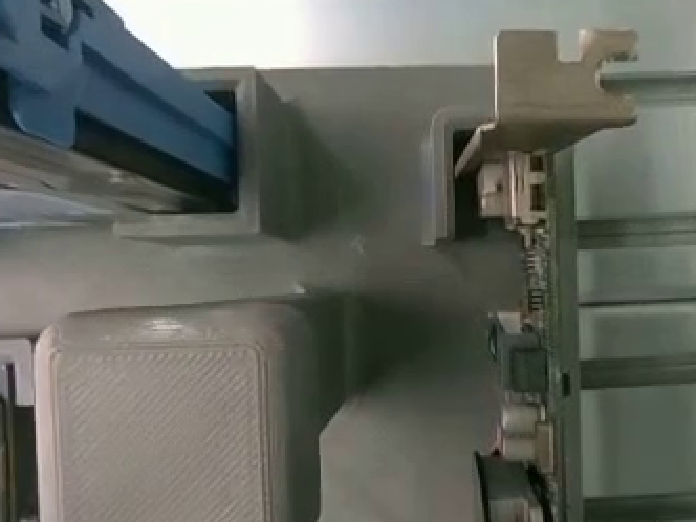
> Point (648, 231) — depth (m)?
0.227 m or so.
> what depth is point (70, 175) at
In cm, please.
14.1 cm.
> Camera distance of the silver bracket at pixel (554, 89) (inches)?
Depth: 4.2 in.
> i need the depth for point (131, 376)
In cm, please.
9.1 cm, roughly.
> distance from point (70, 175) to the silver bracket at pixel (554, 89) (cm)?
Best guess: 8.0 cm.
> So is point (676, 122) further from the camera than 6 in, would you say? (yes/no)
Yes.
